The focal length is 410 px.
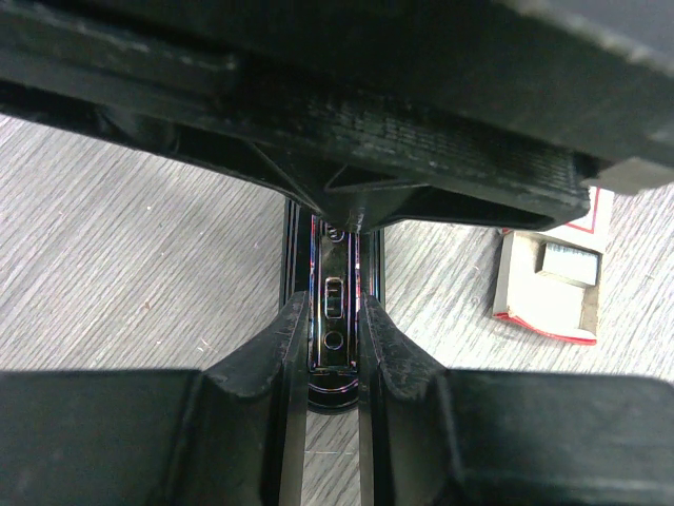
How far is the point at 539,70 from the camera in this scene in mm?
30

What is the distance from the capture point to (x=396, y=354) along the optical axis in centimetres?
8.8

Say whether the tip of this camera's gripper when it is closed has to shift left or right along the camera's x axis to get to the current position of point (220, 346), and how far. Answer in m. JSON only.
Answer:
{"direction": "left", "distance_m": 0.043}

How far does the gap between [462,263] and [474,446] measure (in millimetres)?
142

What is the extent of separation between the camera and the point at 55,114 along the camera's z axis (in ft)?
0.164

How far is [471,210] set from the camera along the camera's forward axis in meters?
0.081

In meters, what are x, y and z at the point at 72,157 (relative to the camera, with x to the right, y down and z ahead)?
(-0.116, -0.043, 0.179)

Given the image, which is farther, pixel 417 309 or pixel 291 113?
pixel 417 309

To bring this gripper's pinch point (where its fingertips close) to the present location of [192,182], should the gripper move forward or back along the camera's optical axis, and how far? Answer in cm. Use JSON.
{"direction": "forward", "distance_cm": 2.6}

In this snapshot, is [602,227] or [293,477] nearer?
[293,477]

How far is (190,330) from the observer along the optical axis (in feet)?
0.534

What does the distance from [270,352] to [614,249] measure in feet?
0.494

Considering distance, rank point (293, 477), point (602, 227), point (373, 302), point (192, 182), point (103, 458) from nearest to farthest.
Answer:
point (103, 458) < point (293, 477) < point (373, 302) < point (602, 227) < point (192, 182)

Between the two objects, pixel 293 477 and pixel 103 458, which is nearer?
pixel 103 458

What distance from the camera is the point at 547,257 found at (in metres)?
0.159

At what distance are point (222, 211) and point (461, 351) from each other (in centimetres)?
11.2

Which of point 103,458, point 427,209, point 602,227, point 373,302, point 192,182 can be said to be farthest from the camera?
point 192,182

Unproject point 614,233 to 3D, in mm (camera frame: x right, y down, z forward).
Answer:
(114, -9, 168)

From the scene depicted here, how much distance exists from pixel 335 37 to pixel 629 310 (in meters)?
0.180

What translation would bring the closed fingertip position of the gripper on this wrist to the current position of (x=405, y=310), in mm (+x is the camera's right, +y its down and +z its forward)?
(29, 5, 13)

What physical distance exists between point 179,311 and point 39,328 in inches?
2.25

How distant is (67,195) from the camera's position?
175 millimetres

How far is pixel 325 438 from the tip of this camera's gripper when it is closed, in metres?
0.052

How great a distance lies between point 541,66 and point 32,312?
0.648 ft

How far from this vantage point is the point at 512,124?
0.036 meters

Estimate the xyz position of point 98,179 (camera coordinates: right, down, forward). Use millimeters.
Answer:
(-103, -32, 177)

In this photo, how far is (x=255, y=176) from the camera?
0.267ft
